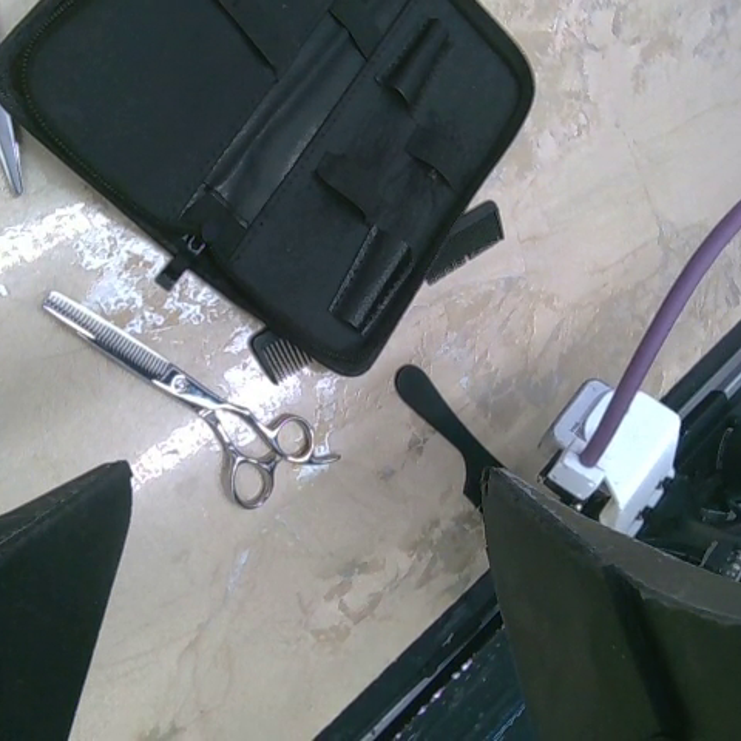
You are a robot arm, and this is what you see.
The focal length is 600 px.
How wide does the hand have to open to take the comb near <281, 358>? A rough figure will do. Reply in plain English.
The real-world width of the comb near <281, 358> is close to 2 centimeters.
How far is the black case from me, looking through this camera? A rough figure will do. Reply in plain English.
The camera is separated from the black case by 30 centimeters.
distance camera the scissors near <116, 343>
A rough figure will do. Reply in plain English.
Relative to the camera, the scissors near <116, 343> sit at a depth of 27 centimeters.
Tell me the distance between the camera and the comb near <281, 358>. A rough figure will do. Reply in plain English.
The estimated depth of the comb near <281, 358> from the camera is 31 centimeters.
